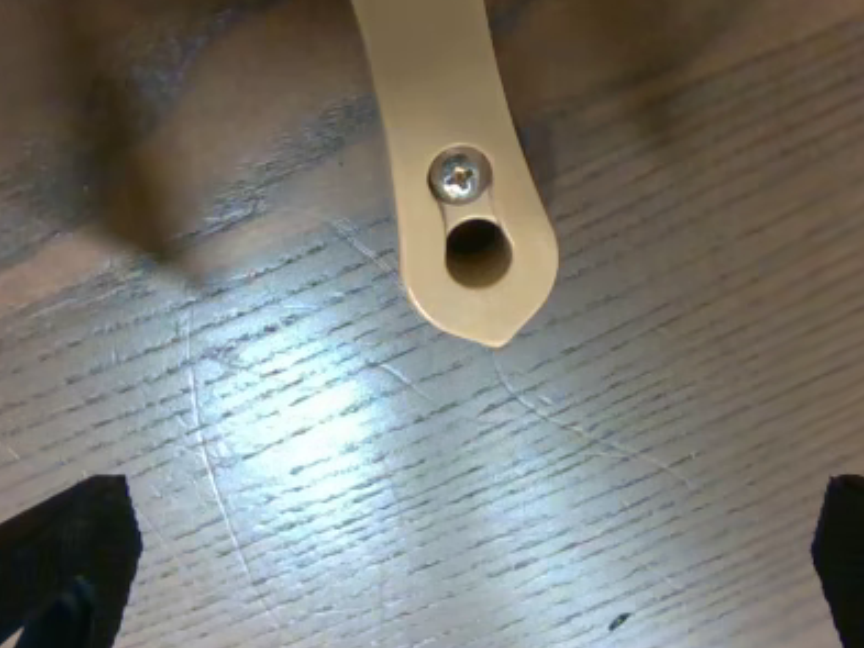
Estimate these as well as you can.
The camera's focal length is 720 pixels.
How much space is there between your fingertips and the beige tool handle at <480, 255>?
4.2 centimeters
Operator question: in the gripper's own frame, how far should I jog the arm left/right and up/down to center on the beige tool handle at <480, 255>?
right: 0.1 centimeters, then up: 2.6 centimeters
